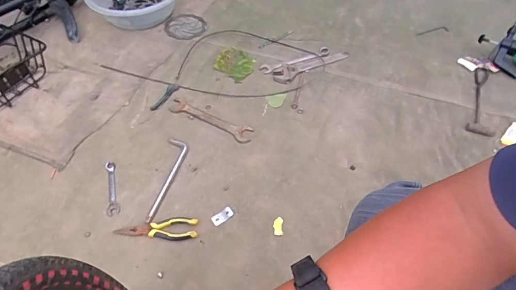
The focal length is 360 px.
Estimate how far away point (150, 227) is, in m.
0.814
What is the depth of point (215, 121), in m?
1.038
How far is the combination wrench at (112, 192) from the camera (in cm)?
90.3
